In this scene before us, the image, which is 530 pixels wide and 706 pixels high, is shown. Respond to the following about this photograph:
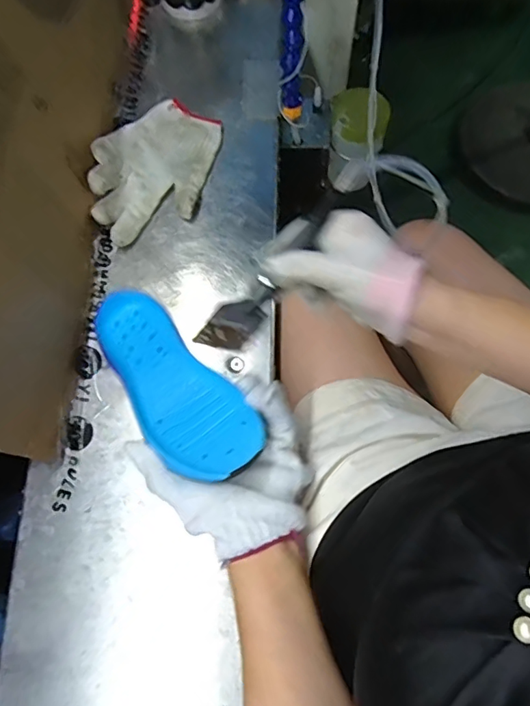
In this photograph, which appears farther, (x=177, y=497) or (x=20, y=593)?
(x=20, y=593)

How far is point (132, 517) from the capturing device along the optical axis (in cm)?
49.9

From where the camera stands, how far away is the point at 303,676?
1.136 feet

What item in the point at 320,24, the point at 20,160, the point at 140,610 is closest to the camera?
the point at 20,160

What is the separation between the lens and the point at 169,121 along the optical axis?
60.6cm

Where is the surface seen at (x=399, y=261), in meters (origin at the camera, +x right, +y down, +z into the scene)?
(0.092, -0.063, 0.348)

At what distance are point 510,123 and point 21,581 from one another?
140.8 centimetres

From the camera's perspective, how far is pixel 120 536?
0.49m

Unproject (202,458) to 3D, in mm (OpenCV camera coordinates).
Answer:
(-52, 87, 426)

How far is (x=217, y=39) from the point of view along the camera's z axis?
2.235ft

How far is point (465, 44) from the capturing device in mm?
1185

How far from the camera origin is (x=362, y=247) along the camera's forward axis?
1.164ft

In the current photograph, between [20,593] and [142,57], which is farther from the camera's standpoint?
[142,57]

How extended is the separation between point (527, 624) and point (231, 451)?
25.2 centimetres

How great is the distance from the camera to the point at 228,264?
572 mm

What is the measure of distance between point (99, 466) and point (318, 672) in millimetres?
281

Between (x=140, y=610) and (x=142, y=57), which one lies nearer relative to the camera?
(x=140, y=610)

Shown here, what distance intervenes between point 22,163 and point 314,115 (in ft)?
1.34

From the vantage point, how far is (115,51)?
0.60 metres

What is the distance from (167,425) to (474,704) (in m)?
0.30

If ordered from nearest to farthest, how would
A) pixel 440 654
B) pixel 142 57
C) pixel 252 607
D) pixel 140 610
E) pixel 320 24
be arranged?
1. pixel 440 654
2. pixel 252 607
3. pixel 140 610
4. pixel 142 57
5. pixel 320 24

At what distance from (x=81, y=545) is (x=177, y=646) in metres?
0.13

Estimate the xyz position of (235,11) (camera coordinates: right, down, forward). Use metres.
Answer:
(-0.039, -0.455, 0.679)
